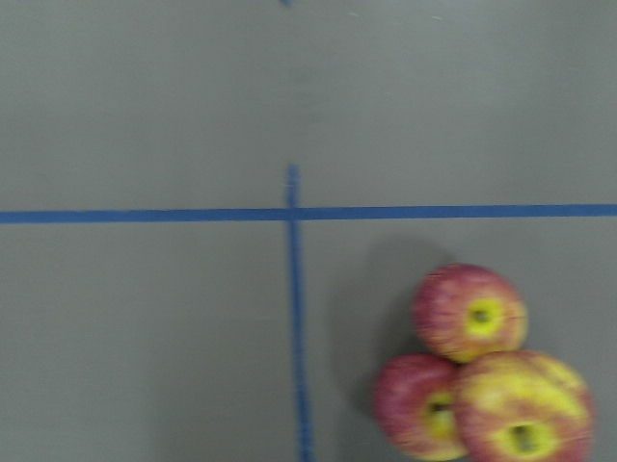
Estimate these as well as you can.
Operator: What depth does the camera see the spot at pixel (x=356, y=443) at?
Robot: 13.4 inches.
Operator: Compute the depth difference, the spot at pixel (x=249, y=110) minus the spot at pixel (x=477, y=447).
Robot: 3.0 inches.
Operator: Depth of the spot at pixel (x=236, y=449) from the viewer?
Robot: 13.2 inches.
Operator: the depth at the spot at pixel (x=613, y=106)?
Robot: 14.2 inches.
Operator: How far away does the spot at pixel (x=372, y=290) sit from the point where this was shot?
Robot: 13.7 inches.
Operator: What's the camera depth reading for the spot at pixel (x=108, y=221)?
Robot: 13.5 inches.
